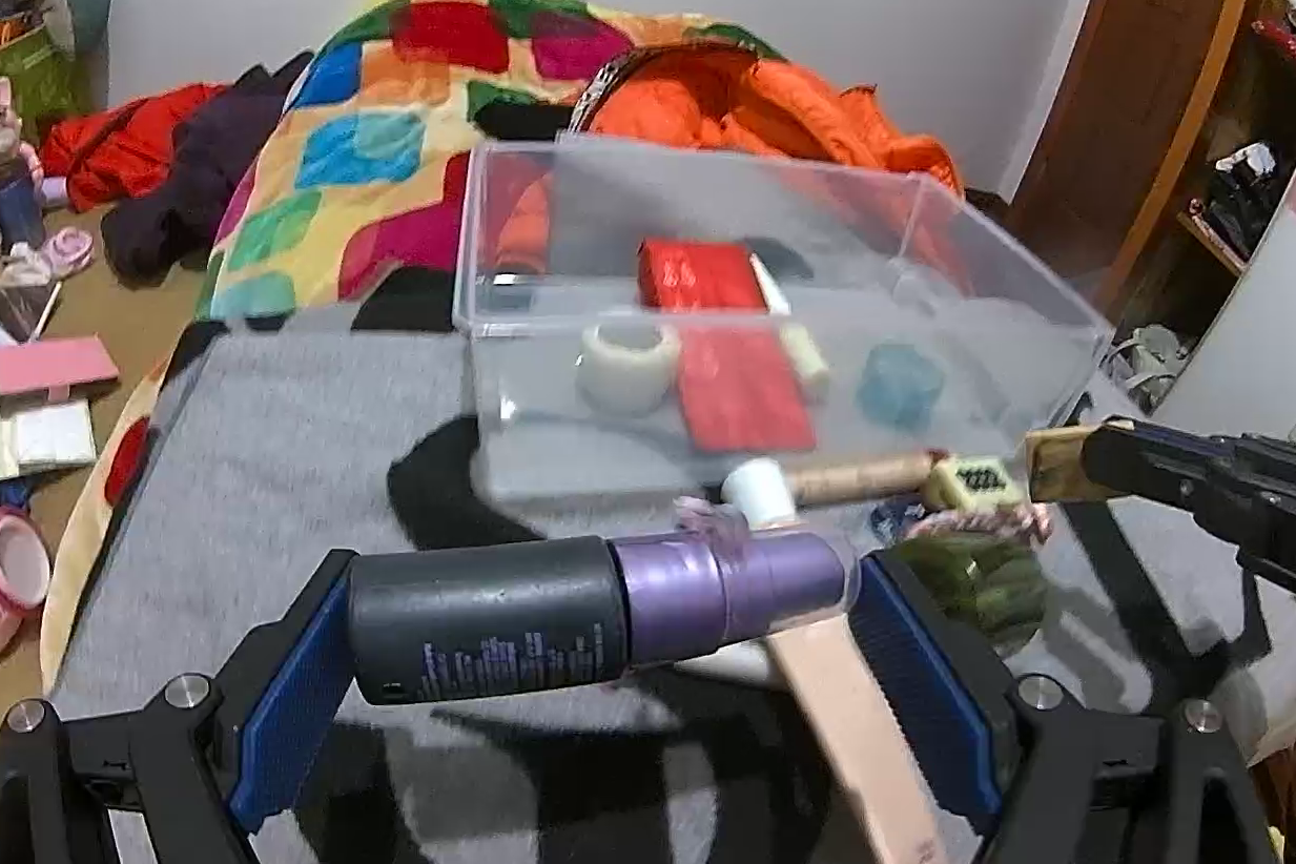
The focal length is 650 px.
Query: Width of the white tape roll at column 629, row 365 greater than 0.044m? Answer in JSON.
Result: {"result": false}
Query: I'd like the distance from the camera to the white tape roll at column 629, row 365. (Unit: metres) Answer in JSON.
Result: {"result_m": 0.188}
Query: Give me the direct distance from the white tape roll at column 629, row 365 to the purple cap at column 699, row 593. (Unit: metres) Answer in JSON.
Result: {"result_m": 0.097}
